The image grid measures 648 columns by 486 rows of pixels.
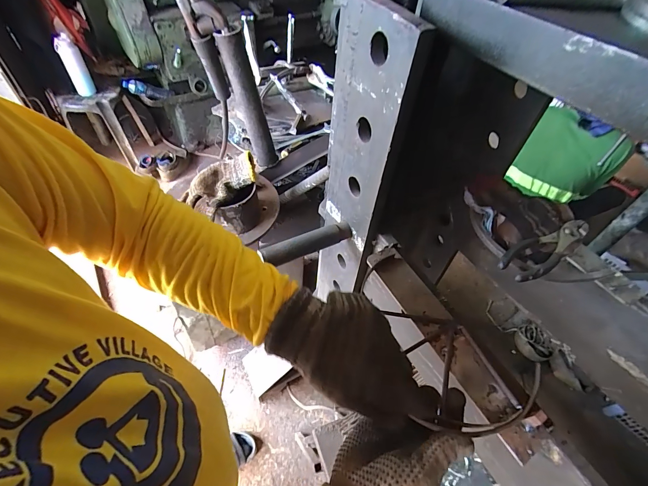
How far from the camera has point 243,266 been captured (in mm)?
322

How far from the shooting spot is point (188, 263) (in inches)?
12.27

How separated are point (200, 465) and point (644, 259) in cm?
198.3

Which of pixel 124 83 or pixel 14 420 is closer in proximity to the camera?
pixel 14 420

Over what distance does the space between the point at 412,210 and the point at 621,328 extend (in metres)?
0.393

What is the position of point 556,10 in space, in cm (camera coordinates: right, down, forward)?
(21.5, -21.5, 29.7)

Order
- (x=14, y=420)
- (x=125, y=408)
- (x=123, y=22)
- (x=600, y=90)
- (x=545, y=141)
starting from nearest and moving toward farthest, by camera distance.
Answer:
(x=14, y=420), (x=125, y=408), (x=600, y=90), (x=545, y=141), (x=123, y=22)

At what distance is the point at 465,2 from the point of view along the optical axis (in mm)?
323

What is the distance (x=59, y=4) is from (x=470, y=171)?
2282 millimetres

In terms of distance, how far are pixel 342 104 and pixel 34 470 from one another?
45.6 cm

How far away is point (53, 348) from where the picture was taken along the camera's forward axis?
189mm

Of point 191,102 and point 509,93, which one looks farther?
point 191,102

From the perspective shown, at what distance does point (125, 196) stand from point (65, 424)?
17.5cm

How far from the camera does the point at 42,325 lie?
0.185 m

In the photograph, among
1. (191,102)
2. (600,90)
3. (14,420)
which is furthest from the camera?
(191,102)

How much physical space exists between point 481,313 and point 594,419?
54.1cm

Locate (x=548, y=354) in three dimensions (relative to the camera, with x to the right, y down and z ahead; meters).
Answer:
(0.920, 0.456, 1.317)

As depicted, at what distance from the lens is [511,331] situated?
1.381 m

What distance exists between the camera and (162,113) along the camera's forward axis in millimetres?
2269

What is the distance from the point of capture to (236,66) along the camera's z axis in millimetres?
594

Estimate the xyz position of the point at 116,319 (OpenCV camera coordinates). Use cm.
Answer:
(-16.1, 5.9, 24.9)

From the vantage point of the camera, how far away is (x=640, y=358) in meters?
0.469

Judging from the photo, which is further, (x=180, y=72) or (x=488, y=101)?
(x=180, y=72)
